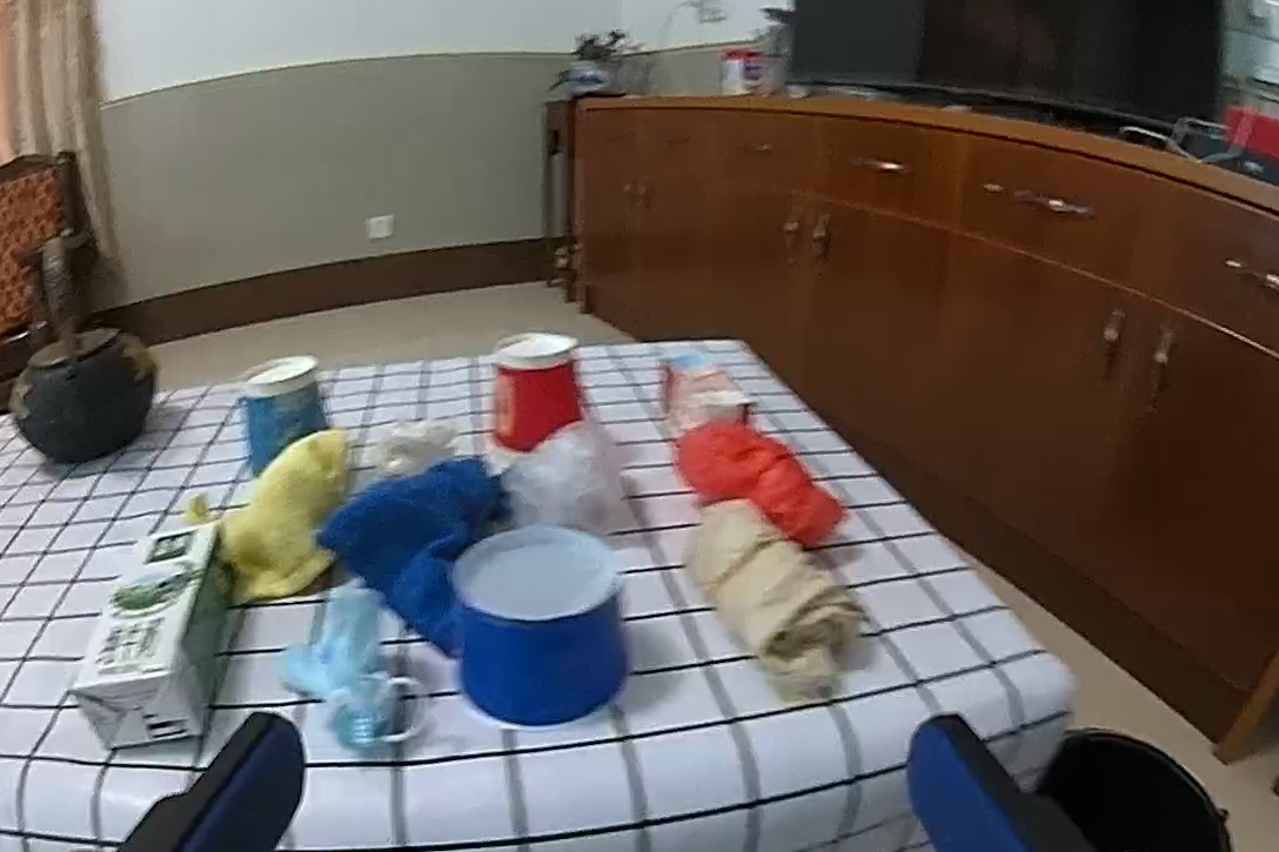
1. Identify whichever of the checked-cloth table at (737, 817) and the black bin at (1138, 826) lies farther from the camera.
The black bin.
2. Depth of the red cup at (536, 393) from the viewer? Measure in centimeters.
45.3 cm.
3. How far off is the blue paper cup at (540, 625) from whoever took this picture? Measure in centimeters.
27.2 cm.
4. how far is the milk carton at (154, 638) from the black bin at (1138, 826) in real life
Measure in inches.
31.5 in.
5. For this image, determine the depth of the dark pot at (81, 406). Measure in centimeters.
46.8 cm.
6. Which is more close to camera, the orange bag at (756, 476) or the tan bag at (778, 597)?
The tan bag.
